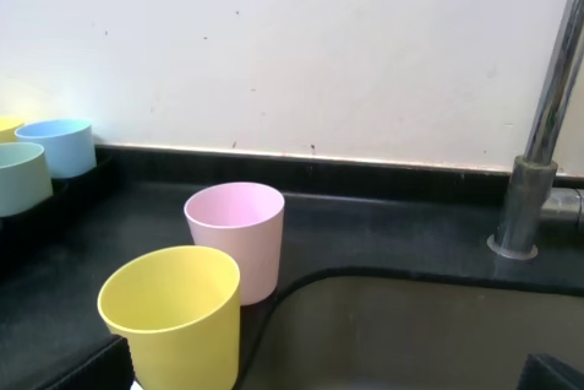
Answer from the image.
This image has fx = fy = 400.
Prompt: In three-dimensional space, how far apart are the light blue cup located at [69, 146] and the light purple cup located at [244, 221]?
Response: Approximately 26.3cm.

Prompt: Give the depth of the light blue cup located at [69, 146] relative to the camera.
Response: Approximately 46.0cm.

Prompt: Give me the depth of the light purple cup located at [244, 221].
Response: Approximately 35.3cm.

